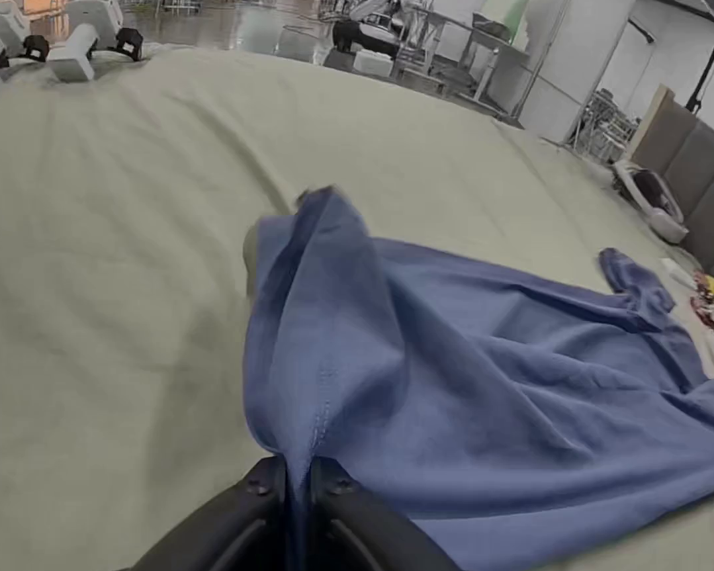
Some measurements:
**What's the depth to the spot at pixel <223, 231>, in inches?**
11.9

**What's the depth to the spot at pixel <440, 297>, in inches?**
12.1

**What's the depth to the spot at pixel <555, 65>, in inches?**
103.7

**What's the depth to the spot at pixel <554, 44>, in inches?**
103.6

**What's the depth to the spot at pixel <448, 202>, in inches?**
18.7

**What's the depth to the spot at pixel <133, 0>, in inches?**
159.4

